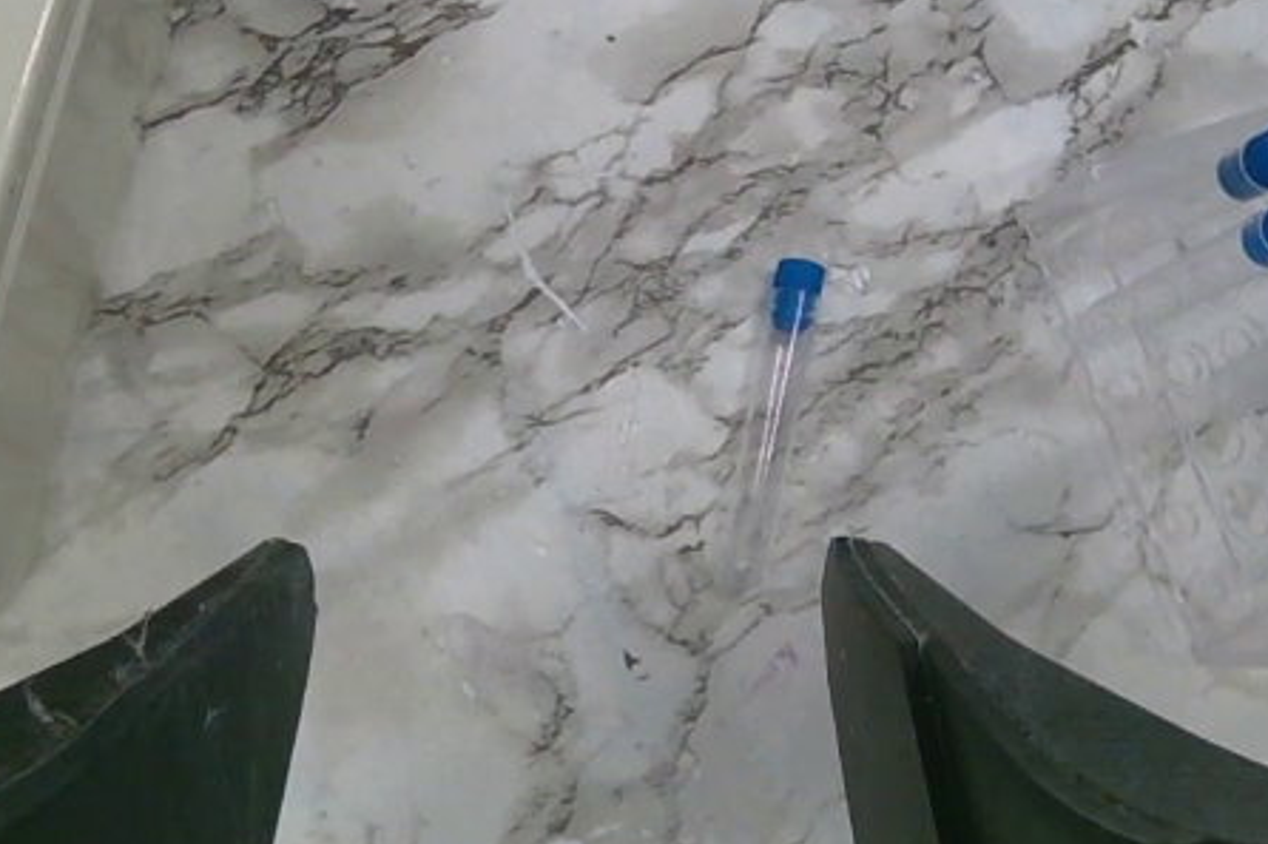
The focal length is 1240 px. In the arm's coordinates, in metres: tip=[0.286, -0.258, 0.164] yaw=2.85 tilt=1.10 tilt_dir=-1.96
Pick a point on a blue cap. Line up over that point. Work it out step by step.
Blue cap: pixel (794, 277)
Where the gripper would land: (472, 627)
Gap right in the image ~ 0.077 m
Gap up in the image ~ 0.087 m
Image right, in the arm's axes = (cos(yaw), sin(yaw)) = (cos(2.85), sin(2.85)) = (-0.958, 0.287)
Image up, in the arm's axes = (-sin(yaw), cos(yaw)) = (-0.287, -0.958)
Move = gap right * image right + gap up * image up = 0.077 * (-0.958, 0.287) + 0.087 * (-0.287, -0.958) = (-0.099, -0.061) m
New position = tip + move = (0.286, -0.258) + (-0.099, -0.061) = (0.187, -0.319) m
Length of the move = sqrt((-0.099)**2 + (-0.061)**2) = 0.116 m
Lined up before moving (within 0.02 m)? 0.116 >= 0.02, so no
